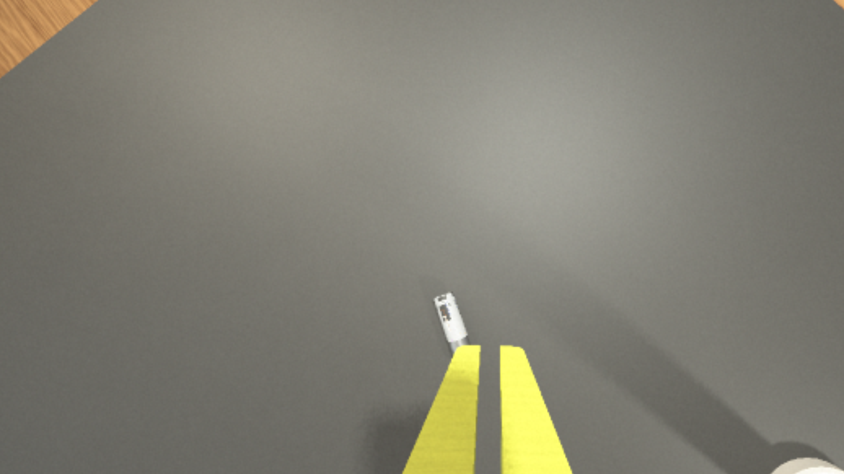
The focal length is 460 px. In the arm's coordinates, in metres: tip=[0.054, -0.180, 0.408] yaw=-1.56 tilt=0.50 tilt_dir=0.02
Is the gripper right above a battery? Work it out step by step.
Battery: at (452, 321)
Where the gripper would land: (491, 279)
Error right in the image ~ -0.034 m
Error up in the image ~ -0.037 m
Image right, in the arm's axes = (cos(yaw), sin(yaw)) = (cos(-1.56), sin(-1.56)) = (0.011, -1.000)
Image up, in the arm's axes = (-sin(yaw), cos(yaw)) = (1.000, 0.011)
Move = error right * image right + error up * image up = -0.034 * (0.011, -1.000) + (-0.037) * (1.000, 0.011) = (-0.037, 0.034) m
Target = tip + move = (0.054, -0.180) + (-0.037, 0.034) = (0.017, -0.146) m
Distance to move = sqrt((-0.037)**2 + 0.034**2) = 0.050 m
Lined up (within 0.02 m)? 0.050 >= 0.02, so no
